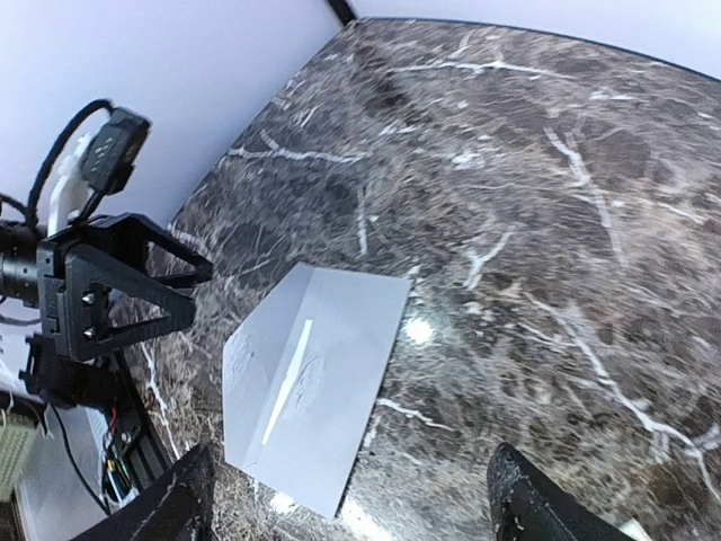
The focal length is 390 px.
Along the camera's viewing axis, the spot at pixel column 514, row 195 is 32.8 cm out.
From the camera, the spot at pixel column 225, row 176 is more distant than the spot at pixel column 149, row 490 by 50.2 cm.
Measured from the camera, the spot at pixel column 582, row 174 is 30.3 cm away.
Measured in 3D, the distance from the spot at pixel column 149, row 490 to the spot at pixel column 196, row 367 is 38.4 cm.
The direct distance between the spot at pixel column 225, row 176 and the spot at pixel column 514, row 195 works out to 42.7 cm.
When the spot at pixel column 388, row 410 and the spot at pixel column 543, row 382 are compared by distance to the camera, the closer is the spot at pixel column 543, row 382.
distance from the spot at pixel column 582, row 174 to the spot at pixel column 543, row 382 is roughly 19.2 cm
